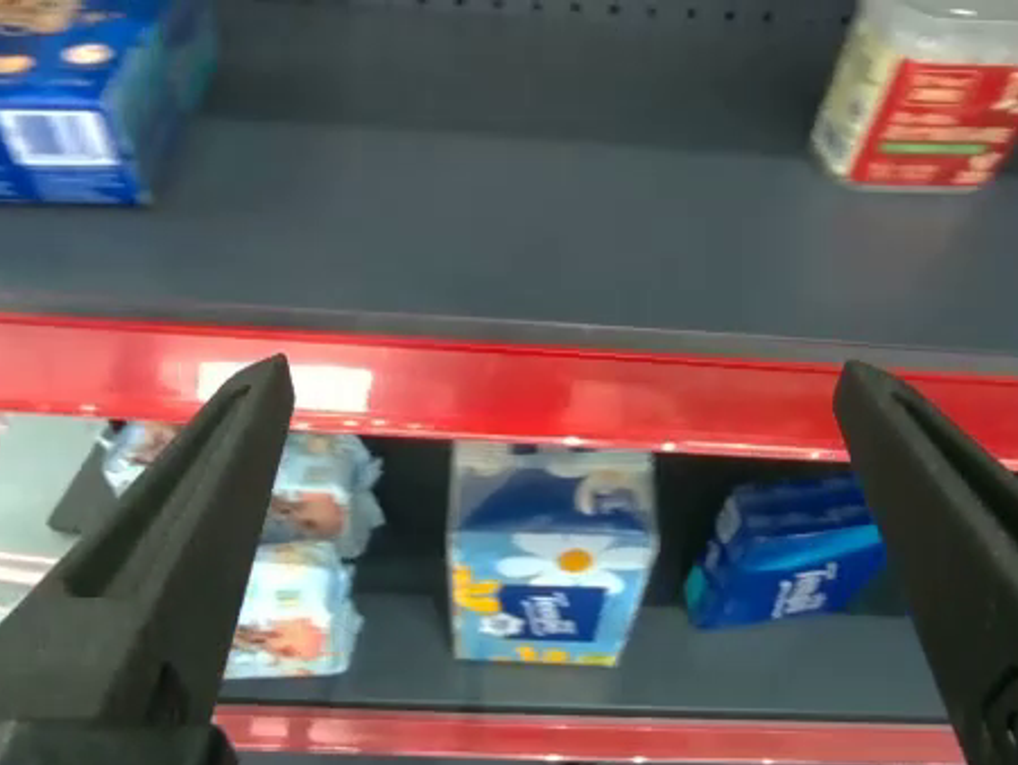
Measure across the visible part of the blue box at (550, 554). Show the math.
Physical span ≈ 13.7 cm
Edges: (449, 550), (653, 560)
Span in pixels = √((653 − 449)² + (560 − 550)²) = 204 px
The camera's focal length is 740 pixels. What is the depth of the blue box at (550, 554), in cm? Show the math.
Distance from the camera = focal length × physical span / span in pixels = 740 × 13.7 / 204 = 49.7 cm
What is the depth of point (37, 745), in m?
0.062
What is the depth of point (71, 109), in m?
0.289
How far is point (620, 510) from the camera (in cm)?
49.6
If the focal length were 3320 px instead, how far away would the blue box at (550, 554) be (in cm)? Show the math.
Distance from the camera = focal length × physical span / span in pixels = 3320 × 13.7 / 204 = 223.0 cm
